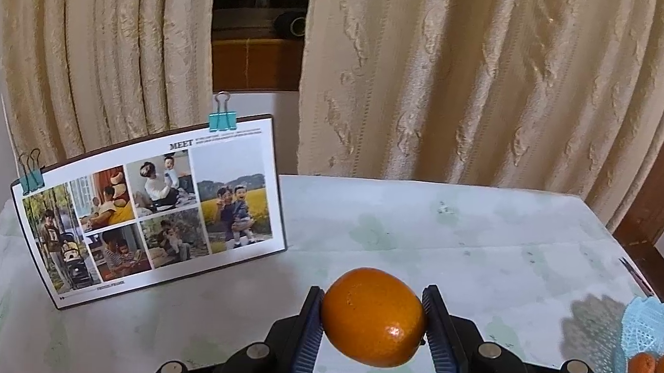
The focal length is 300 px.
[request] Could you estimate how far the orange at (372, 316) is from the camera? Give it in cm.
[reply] 9.9 cm
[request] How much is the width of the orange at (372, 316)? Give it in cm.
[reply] 3.9 cm
